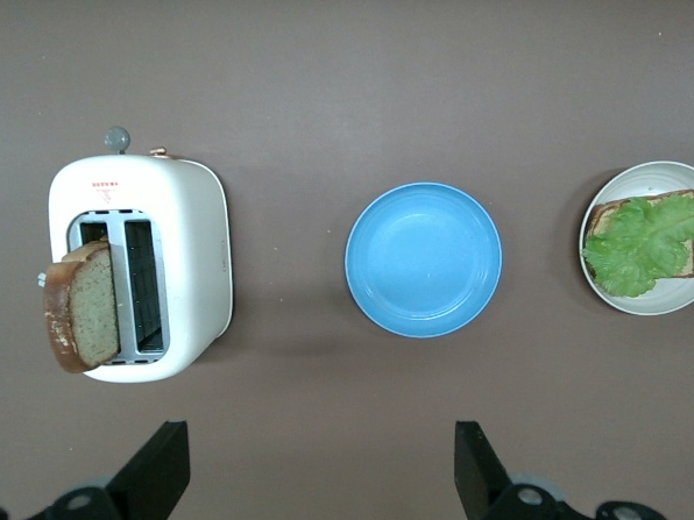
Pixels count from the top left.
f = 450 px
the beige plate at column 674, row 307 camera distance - 0.584 m.
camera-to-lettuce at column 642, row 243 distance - 0.554 m.
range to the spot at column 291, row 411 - 0.622 m.
